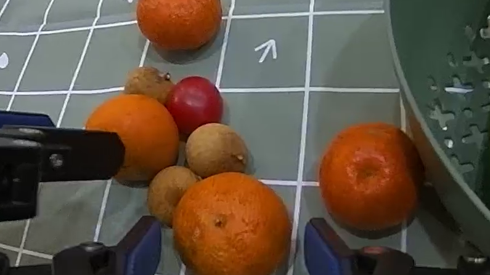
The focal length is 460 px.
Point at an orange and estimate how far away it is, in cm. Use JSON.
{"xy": [231, 224], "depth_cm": 16.7}
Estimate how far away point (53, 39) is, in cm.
29.9
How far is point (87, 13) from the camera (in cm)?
30.3
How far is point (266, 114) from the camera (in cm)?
23.0
